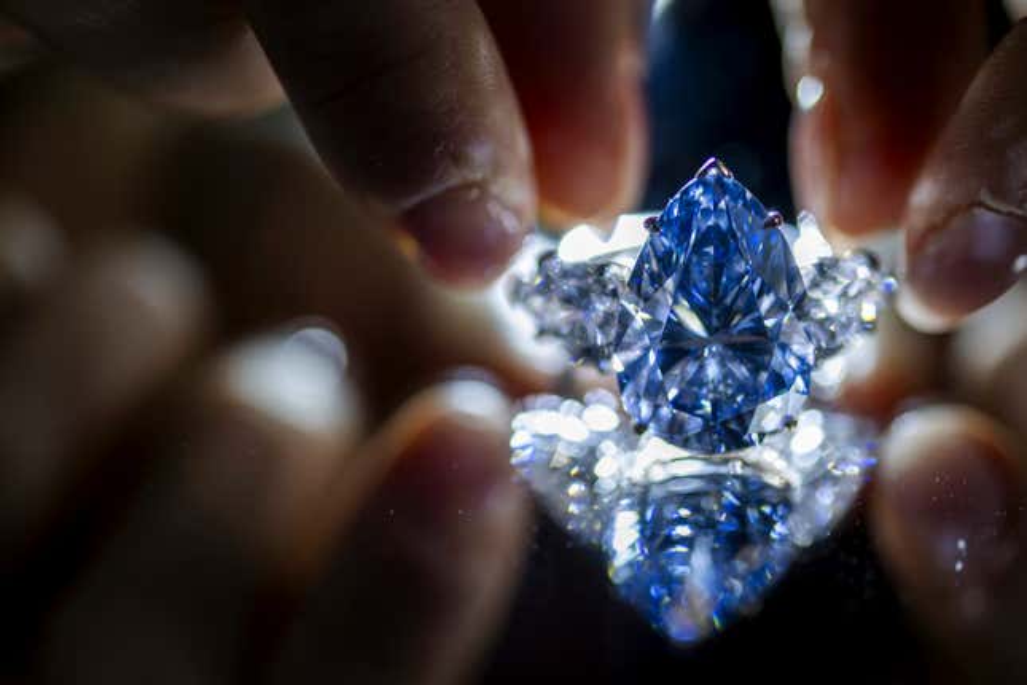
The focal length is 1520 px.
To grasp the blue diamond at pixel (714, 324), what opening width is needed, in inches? Approx. 0.6 in.
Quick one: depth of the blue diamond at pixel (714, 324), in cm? Approx. 12.6 cm.
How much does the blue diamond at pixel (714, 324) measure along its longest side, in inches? Approx. 0.9 in.
